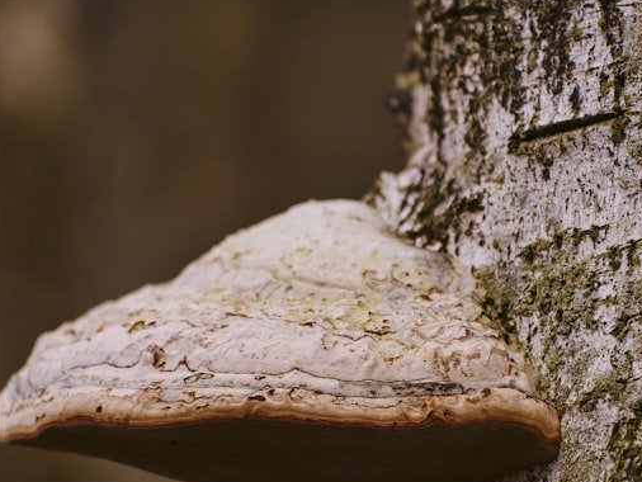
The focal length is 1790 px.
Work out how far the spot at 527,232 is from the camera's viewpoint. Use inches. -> That's 20.7 in.
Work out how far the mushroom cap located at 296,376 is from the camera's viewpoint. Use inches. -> That's 18.6 in.
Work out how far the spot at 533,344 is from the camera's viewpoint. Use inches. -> That's 20.1 in.
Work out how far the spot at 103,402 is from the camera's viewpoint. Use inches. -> That's 19.3 in.
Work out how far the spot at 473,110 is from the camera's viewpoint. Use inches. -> That's 21.6 in.
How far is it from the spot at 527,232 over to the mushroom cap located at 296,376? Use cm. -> Estimated: 9.3 cm.
